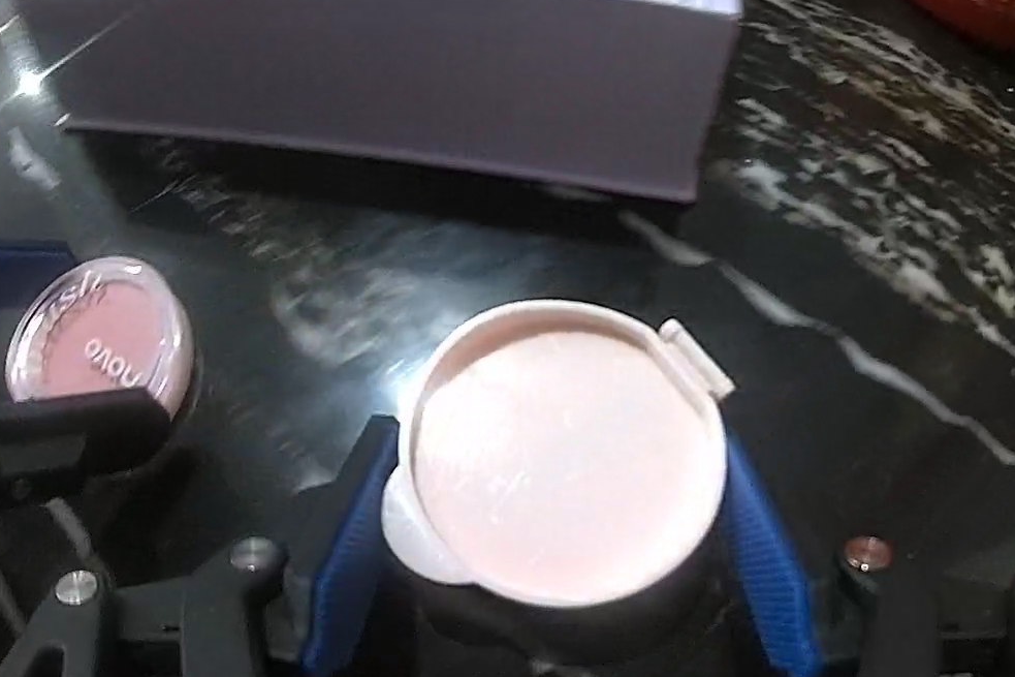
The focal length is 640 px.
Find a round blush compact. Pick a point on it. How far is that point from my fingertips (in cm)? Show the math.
Where the fingertips would meet: pixel (563, 438), depth ≈ 12.9 cm
Round blush compact: pixel (560, 454), depth ≈ 10.8 cm
Ahead = object depth − fingertip depth = 10.8 − 12.9 = -2.1 cm
Right of the fingertips ≈ -0.1 cm
Down from the fingertips ≈ -0.3 cm
Straight-line distance = √(ahead² + right² + down²) = √((-2.1)² + (-0.1)² + (-0.3)²) = 2.1 cm
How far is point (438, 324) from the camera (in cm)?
14.5
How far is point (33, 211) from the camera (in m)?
0.16
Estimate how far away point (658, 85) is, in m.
0.14
